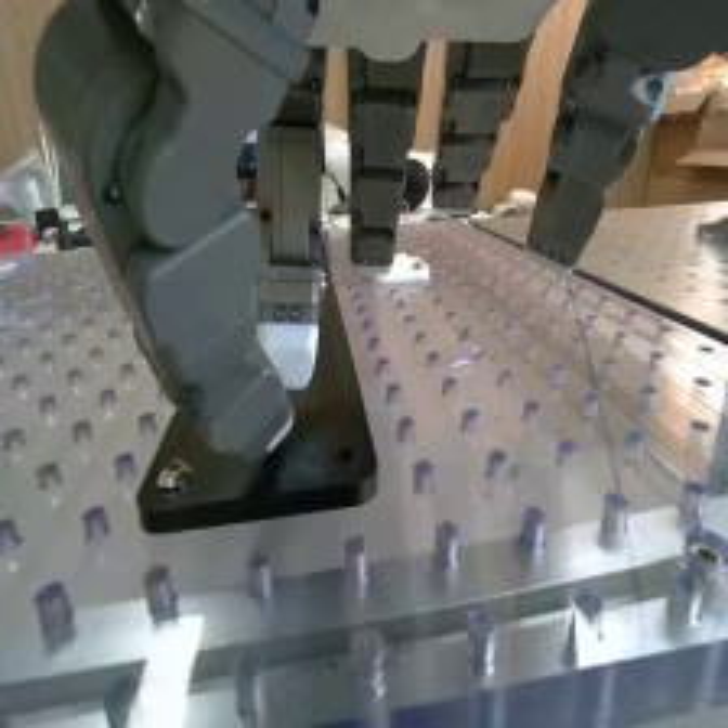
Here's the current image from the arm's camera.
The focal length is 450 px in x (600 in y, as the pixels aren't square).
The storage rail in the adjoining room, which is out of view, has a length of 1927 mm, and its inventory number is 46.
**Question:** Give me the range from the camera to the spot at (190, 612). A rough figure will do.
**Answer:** Roughly 106 mm

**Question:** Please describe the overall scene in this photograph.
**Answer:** A grey robotic hand with several jointed fingers reaches down from the top of the view over a metallic surface covered with a regular pattern of holes. A black plate with rounded corners lies on that surface beneath the fingers. Wooden panelling and assorted items are visible in the blurred background.

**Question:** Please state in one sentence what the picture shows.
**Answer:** The picture shows a grey robotic hand positioned over a black plate on a perforated metallic surface.

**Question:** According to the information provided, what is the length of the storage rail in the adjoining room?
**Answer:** 1927 mm

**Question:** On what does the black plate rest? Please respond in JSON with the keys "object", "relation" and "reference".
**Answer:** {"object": "black plate", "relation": "on", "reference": "metallic surface with holes"}

